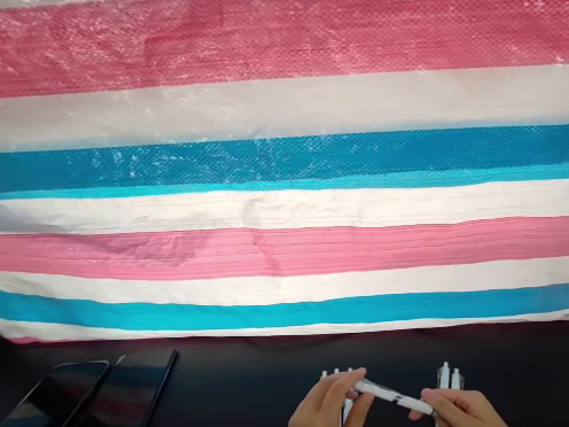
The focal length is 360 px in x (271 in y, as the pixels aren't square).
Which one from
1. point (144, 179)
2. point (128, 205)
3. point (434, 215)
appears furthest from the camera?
point (128, 205)

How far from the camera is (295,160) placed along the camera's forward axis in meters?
0.325

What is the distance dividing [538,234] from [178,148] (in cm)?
37.2

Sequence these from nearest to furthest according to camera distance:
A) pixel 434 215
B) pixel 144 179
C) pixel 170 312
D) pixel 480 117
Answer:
1. pixel 480 117
2. pixel 434 215
3. pixel 144 179
4. pixel 170 312

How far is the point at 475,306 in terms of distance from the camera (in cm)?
42.0

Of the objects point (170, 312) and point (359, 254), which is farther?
point (170, 312)

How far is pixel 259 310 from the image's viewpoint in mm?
477

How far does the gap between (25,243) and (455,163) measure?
0.452 m

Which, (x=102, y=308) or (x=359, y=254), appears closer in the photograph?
(x=359, y=254)

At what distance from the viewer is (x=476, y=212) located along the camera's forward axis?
0.325 metres

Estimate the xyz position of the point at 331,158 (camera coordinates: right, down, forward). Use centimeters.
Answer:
(4.3, -6.4, 31.8)

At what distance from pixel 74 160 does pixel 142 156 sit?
0.062m

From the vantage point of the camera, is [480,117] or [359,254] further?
[359,254]

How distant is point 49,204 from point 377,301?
0.390 metres

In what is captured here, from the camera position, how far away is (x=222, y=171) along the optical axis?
349 mm

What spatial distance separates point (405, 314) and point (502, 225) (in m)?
0.210

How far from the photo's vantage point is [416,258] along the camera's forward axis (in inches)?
14.69

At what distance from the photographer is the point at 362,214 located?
35.6 centimetres

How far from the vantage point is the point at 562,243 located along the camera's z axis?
1.109ft

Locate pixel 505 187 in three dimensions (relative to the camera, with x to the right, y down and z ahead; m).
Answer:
(0.209, -0.034, 0.306)

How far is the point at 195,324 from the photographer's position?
51.3 cm

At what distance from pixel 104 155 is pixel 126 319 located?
0.986ft

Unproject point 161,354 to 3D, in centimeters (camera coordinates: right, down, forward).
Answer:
(-16.5, 26.6, 56.3)
